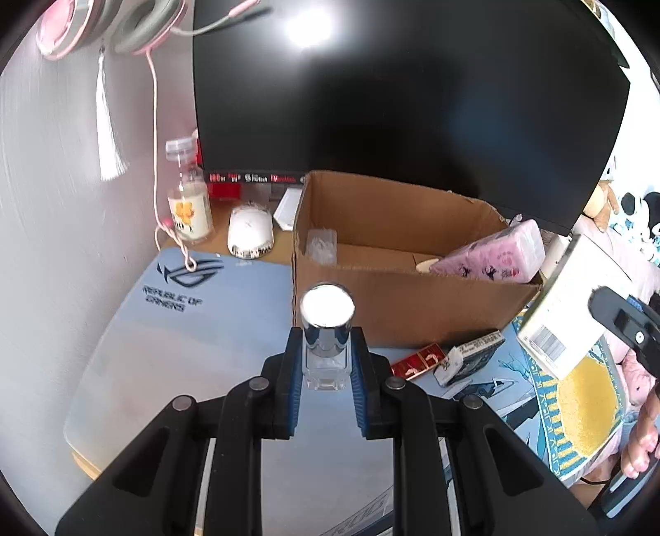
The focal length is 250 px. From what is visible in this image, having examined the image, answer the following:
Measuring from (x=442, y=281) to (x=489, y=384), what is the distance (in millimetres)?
151

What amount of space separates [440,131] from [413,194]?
84 mm

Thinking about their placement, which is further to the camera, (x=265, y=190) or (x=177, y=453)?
(x=265, y=190)

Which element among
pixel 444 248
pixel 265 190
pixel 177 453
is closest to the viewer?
pixel 177 453

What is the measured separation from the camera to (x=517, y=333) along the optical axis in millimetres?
255

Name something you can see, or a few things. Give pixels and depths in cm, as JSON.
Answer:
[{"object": "dark pack", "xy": [470, 357], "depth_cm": 18.0}, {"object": "white mouse", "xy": [251, 233], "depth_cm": 30.9}, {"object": "red pack", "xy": [419, 361], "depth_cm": 20.5}, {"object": "shiny silver cap", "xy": [327, 307], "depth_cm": 8.4}, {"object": "plastic bottle", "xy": [190, 202], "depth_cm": 27.3}, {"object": "open cardboard box", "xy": [396, 305], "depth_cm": 18.3}]

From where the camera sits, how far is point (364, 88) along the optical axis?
0.657 ft

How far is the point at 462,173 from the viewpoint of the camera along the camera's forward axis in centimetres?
26.4

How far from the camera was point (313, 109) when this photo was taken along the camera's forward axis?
21.9cm

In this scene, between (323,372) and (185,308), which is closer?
(323,372)

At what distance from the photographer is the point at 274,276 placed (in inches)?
11.53

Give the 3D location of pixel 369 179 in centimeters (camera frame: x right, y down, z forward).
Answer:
(4.8, -10.2, 27.1)

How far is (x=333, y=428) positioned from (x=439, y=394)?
0.340ft

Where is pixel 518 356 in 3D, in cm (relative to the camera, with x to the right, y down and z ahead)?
(23.5, 10.5, 23.2)

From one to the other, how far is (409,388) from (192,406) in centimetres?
7.2

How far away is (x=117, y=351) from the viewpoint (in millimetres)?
189

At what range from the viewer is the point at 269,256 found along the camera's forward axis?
1.057ft

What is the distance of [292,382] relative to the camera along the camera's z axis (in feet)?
0.271
